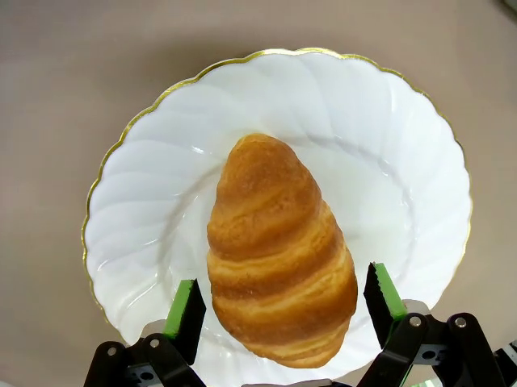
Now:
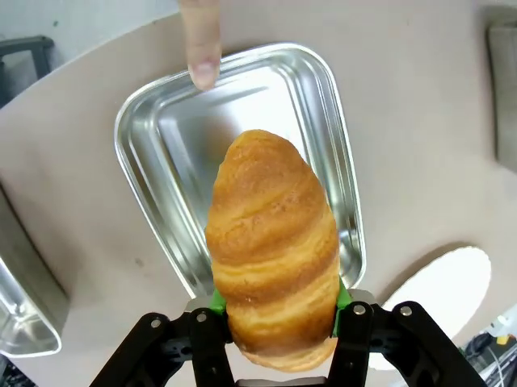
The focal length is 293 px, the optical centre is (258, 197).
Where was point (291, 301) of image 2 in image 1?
moved
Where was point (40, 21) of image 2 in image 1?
out of view
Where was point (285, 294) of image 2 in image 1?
moved
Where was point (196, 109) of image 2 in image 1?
out of view
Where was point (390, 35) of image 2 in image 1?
out of view
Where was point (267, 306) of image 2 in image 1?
moved
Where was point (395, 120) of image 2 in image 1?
out of view
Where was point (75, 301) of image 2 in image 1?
out of view
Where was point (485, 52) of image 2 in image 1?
out of view
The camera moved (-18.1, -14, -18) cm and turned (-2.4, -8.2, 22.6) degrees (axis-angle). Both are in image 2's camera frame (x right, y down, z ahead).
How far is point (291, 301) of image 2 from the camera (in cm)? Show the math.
Same point in image 1: it moved, so can't triangulate
Estimated depth ≈ 10.1 cm
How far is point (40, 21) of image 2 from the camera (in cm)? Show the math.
Same point in image 1: out of view, so can't triangulate
Estimated depth ≈ 78.5 cm
